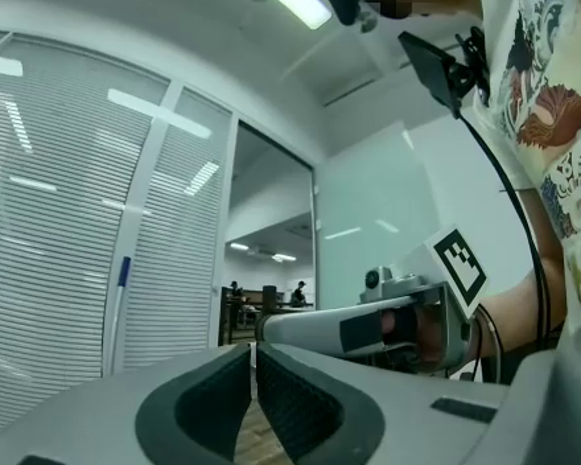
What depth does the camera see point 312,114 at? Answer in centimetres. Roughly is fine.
Approx. 228 cm
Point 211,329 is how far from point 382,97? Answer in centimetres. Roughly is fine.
Approx. 280 cm
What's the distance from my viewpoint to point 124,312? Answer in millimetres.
Approx. 589 mm
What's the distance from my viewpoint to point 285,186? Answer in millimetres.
Approx. 2967 mm
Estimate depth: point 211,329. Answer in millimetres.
Approx. 867 mm
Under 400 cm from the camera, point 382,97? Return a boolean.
True
